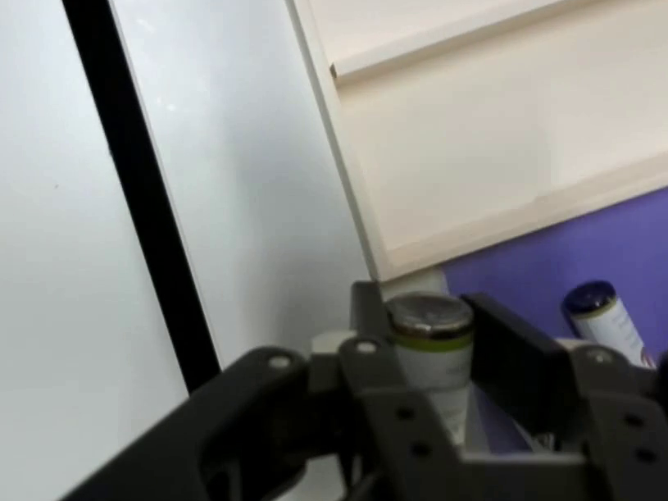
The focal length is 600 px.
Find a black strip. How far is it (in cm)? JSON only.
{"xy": [123, 125], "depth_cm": 26.7}
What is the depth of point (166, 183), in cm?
27.1
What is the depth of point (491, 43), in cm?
27.7
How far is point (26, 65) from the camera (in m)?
0.256
